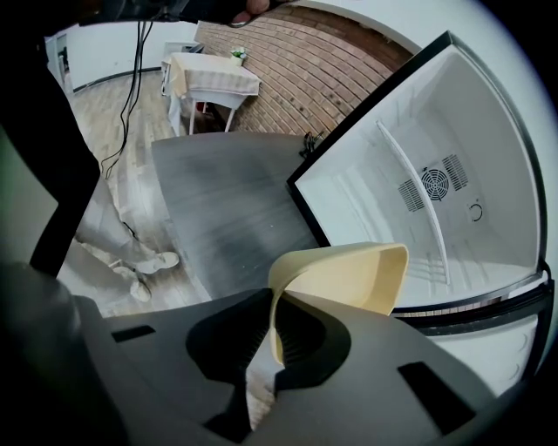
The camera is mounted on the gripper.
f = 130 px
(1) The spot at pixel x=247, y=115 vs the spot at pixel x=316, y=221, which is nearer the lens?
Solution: spot at pixel x=316, y=221
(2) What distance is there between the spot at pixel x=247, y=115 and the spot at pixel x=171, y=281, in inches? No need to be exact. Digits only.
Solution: 57
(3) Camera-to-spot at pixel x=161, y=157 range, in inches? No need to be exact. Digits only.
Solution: 9
